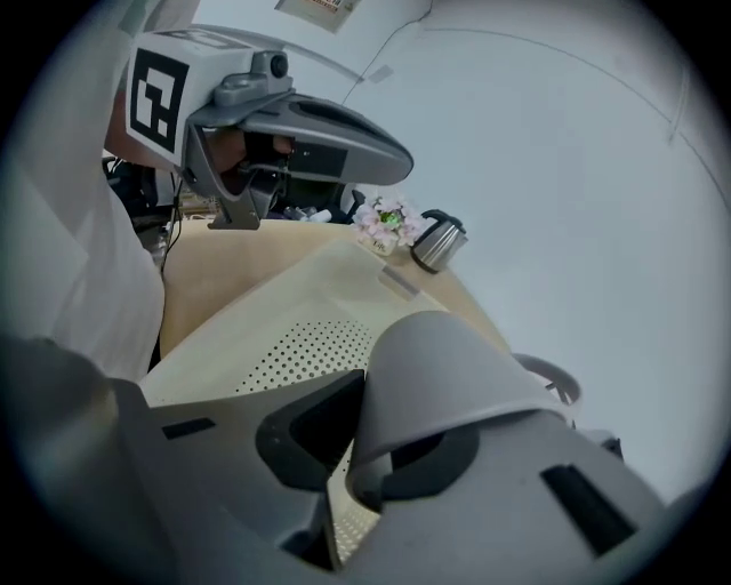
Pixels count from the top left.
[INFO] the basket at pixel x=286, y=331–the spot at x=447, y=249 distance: 58 cm
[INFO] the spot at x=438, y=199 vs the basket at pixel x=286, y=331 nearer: the basket at pixel x=286, y=331
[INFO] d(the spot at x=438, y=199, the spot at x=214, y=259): 91 cm
